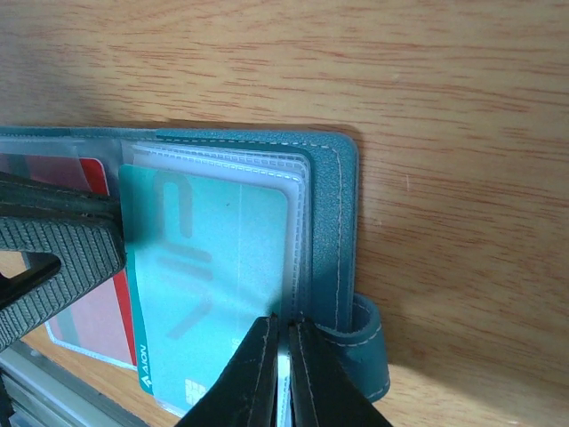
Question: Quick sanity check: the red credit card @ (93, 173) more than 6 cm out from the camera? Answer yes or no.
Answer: yes

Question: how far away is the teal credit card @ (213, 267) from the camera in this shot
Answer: 9.8 cm

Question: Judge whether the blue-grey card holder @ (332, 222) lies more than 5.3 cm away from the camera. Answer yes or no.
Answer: yes

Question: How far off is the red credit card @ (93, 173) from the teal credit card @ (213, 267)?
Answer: 5.4 cm

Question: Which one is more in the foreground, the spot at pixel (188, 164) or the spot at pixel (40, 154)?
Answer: the spot at pixel (188, 164)

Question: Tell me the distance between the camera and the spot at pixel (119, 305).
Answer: 12.9 cm

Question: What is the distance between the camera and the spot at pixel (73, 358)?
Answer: 19.4 cm

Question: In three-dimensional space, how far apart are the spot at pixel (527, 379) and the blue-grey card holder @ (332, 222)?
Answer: 5.6 cm

